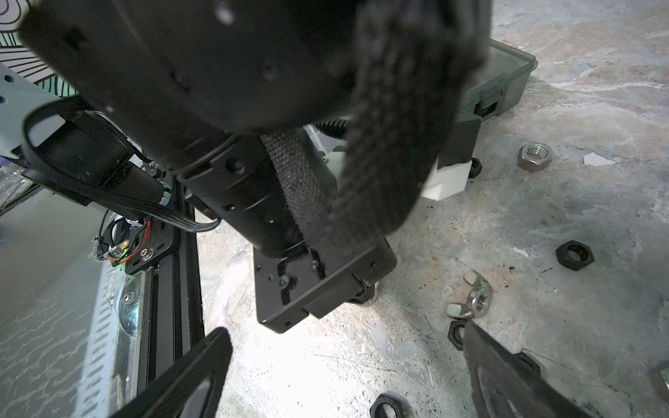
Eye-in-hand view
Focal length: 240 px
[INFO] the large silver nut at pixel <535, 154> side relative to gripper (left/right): right
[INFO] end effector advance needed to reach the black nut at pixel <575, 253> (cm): 8.1
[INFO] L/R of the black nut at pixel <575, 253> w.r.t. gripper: right
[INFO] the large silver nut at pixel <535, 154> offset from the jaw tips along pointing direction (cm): 15.9
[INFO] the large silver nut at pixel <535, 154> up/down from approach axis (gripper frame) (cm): 2.7 up
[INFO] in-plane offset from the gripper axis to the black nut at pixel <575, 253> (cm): 17.8 right / 2.4 down
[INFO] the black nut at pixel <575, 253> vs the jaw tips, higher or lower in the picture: higher
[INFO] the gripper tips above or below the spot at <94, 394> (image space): above
